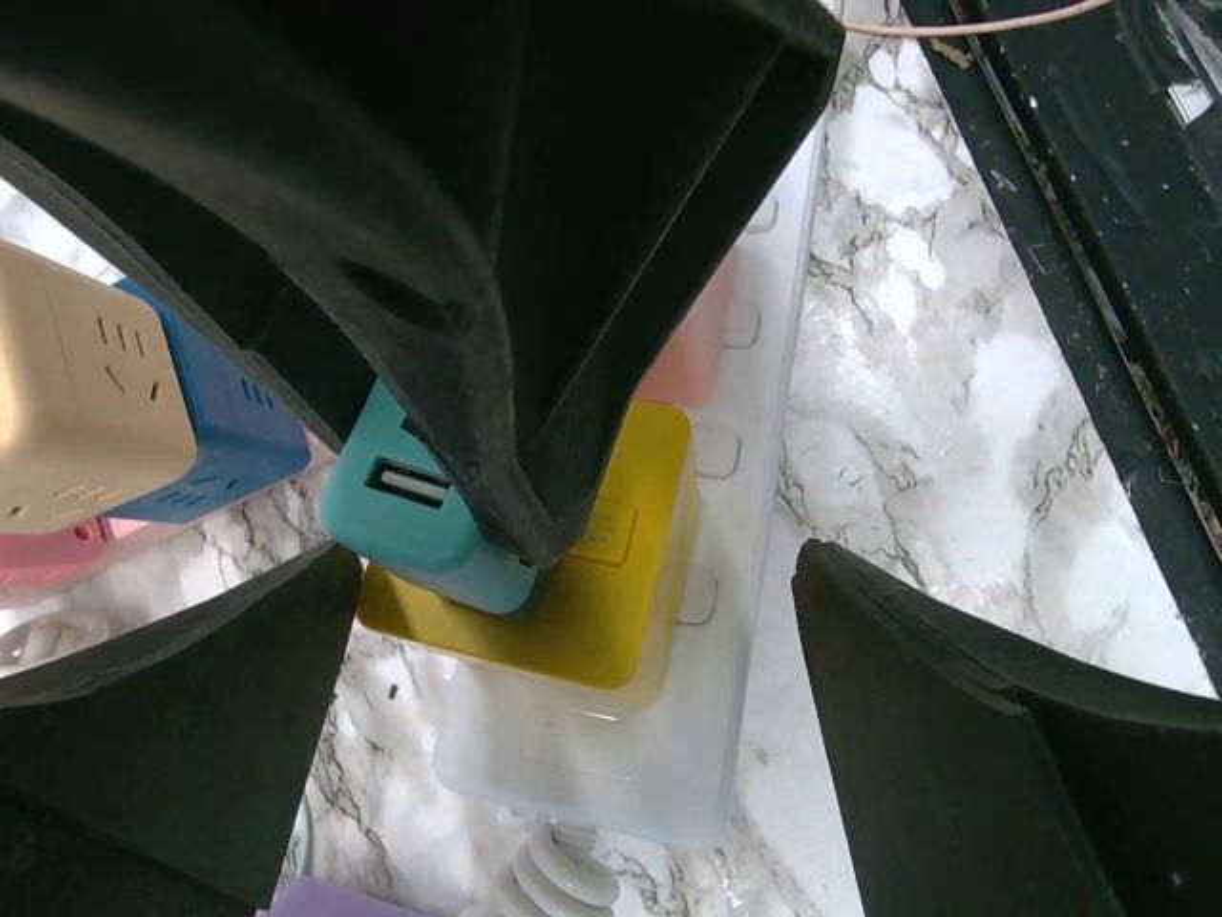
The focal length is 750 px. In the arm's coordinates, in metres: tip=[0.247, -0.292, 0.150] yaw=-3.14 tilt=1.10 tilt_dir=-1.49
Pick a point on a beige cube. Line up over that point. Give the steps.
Beige cube: pixel (96, 421)
Spot straight below the gripper: (584, 561)
Gap right in the image ≈ -0.114 m
Gap up in the image ≈ 0.034 m
Image right, in the arm's axes = (cos(yaw), sin(yaw)) = (cos(-3.14), sin(-3.14)) = (-1.000, -0.002)
Image up, in the arm's axes = (-sin(yaw), cos(yaw)) = (0.002, -1.000)
Move = gap right × image right + gap up × image up = -0.114 × (-1.000, -0.002) + 0.034 × (0.002, -1.000) = (0.114, -0.034) m
New position = tip + move = (0.247, -0.292) + (0.114, -0.034) = (0.361, -0.326) m
Distance to move = √(0.114² + (-0.034)²) = 0.119 m
Lined up before the move (within 0.02 m)? 0.119 ≥ 0.02, so no
